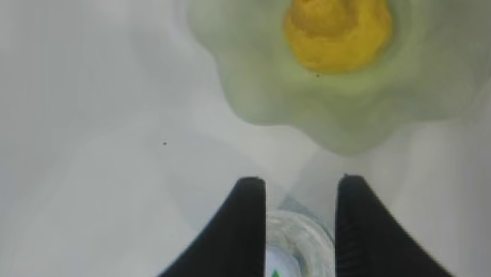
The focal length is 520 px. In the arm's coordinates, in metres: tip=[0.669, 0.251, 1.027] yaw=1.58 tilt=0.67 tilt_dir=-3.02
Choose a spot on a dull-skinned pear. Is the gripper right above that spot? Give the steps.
Dull-skinned pear: pixel (339, 20)
Where the gripper would land: (322, 227)
Gap right in the picture ≈ 0.011 m
Gap up in the picture ≈ 0.123 m
Picture right, in the arm's axes = (cos(yaw), sin(yaw)) = (cos(1.58), sin(1.58)) = (-0.009, 1.000)
Picture up, in the arm's axes = (-sin(yaw), cos(yaw)) = (-1.000, -0.009)
Move = gap right × picture right + gap up × picture up = 0.011 × (-0.009, 1.000) + 0.123 × (-1.000, -0.009) = (-0.123, 0.010) m
Target = tip + move = (0.669, 0.251) + (-0.123, 0.010) = (0.546, 0.261) m
Length of the move = √((-0.123)² + 0.010²) = 0.123 m
Lined up (within 0.02 m)? 0.123 ≥ 0.02, so no
